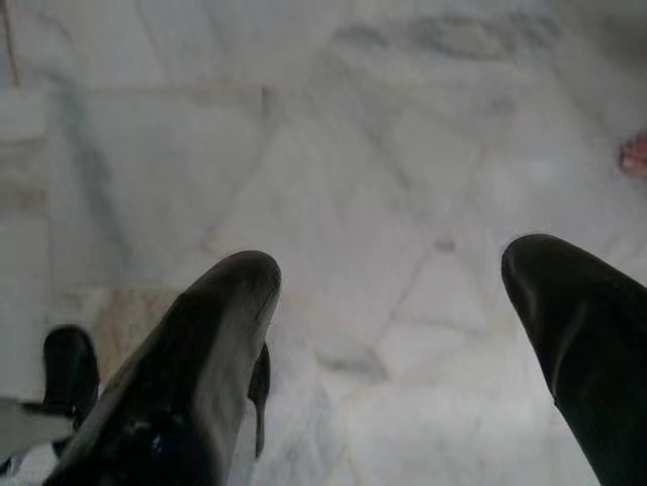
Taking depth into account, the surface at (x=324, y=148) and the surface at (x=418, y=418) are 47 cm apart.
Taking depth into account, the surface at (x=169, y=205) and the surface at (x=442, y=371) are 52 cm apart.
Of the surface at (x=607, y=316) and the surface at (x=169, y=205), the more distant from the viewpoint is the surface at (x=169, y=205).
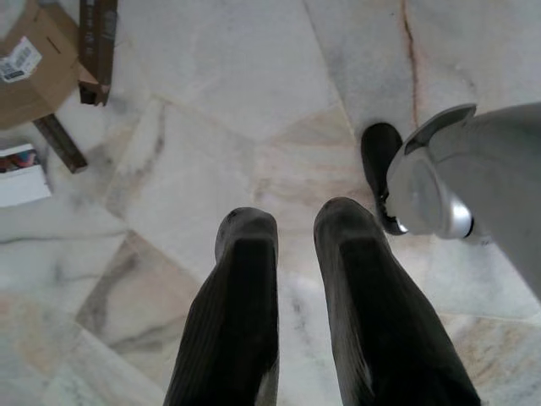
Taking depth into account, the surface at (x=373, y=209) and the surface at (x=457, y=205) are 39 cm apart.
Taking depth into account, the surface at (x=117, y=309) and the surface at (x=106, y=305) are 3 cm apart.
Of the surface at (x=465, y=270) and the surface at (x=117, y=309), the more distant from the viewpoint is the surface at (x=117, y=309).
